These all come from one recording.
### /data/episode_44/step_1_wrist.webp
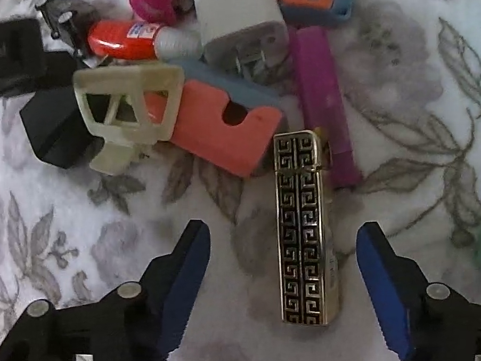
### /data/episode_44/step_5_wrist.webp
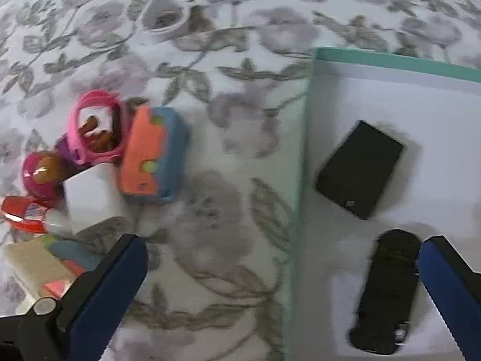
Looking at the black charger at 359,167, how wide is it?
1.6 in

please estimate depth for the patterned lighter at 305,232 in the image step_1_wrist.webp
4.9 in

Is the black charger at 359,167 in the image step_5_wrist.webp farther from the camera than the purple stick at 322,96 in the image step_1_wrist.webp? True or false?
true

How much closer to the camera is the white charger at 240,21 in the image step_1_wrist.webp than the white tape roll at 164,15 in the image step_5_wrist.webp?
6.4 in

